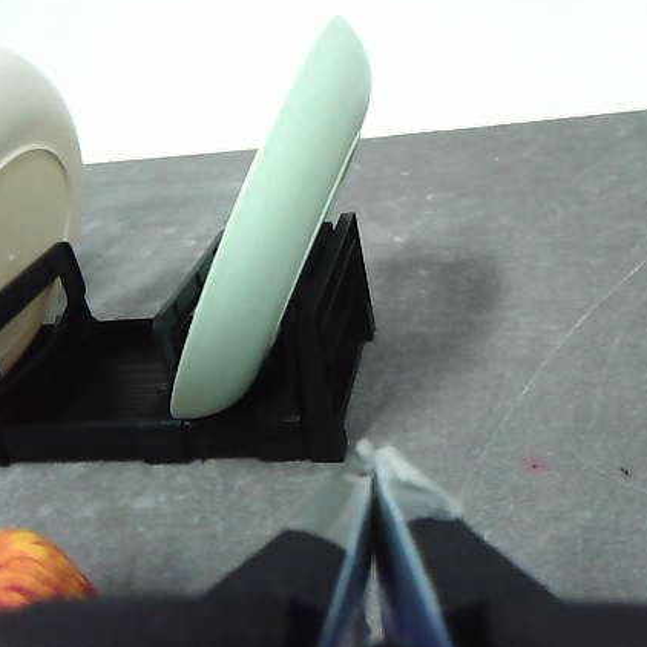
Tell the distance of the fingers tips to the apple at (6, 568). Answer in cm.
14.3 centimeters
sideways move needed to align with the plate at (296, 172) in cm?
Left by 2.7 centimeters
the depth at the plate at (296, 172) in cm?
24.4 centimeters
